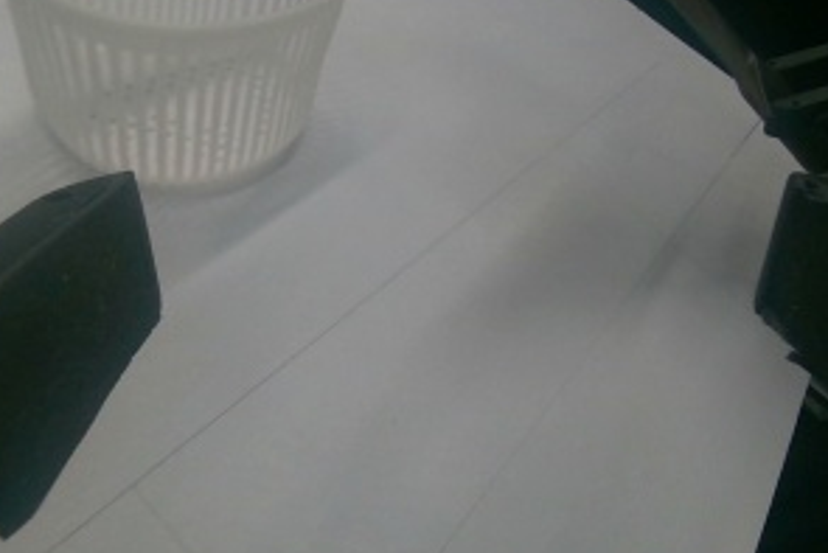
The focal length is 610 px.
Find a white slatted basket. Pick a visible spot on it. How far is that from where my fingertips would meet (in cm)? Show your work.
Where the fingertips would meet: at (445, 223), depth ~ 10.8 cm
White slatted basket: at (175, 4), depth ~ 29.7 cm
Forward = object depth - fingertip depth = 29.7 - 10.8 = 18.9 cm
Right of the fingertips ~ -12.4 cm
Down from the fingertips ~ -11.6 cm
Straight-line distance = sqrt(forward**2 + right**2 + down**2) = sqrt(18.9**2 + (-12.4)**2 + (-11.6)**2) = 25.4 cm
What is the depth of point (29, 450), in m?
0.064
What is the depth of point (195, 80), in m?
0.221
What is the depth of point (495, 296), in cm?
30.2
